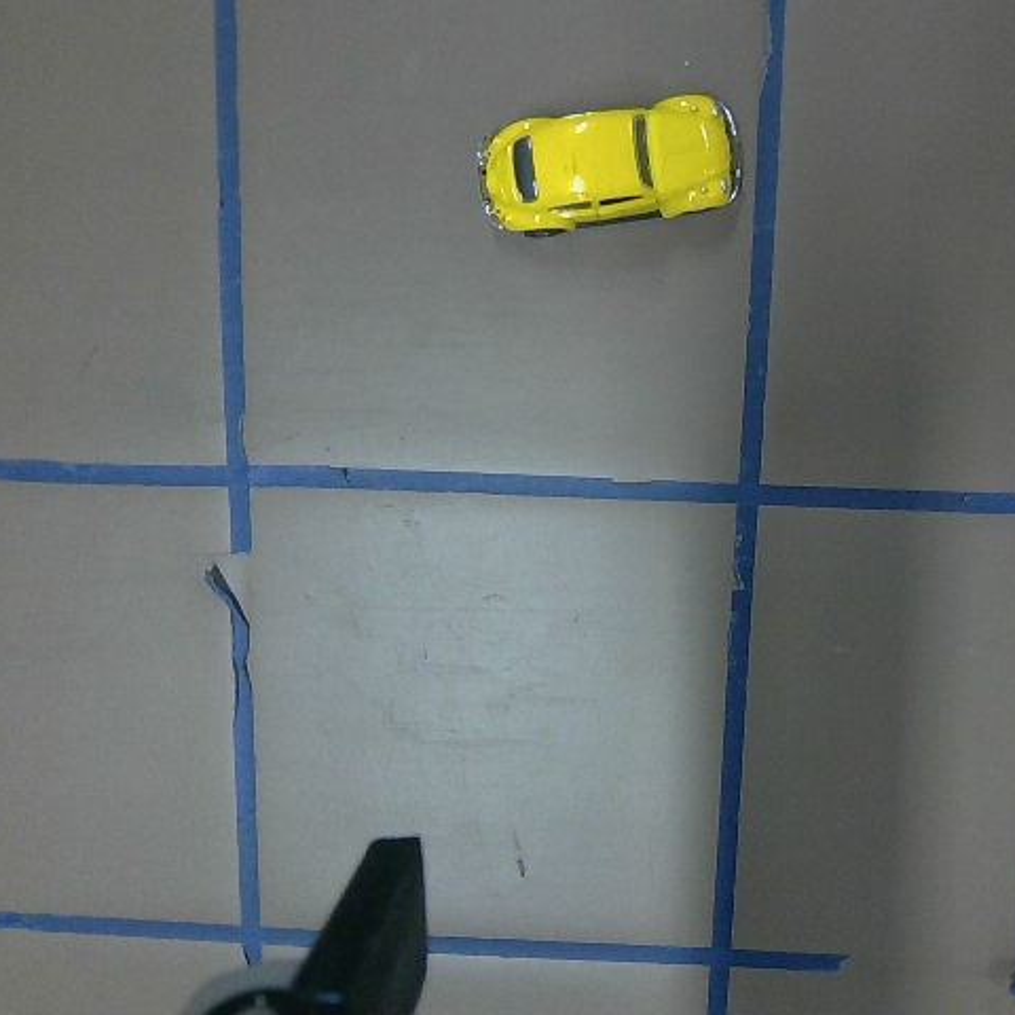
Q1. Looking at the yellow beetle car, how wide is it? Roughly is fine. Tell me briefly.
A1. 2in wide.

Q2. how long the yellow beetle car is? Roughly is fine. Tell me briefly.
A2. Roughly 4in at its longest.

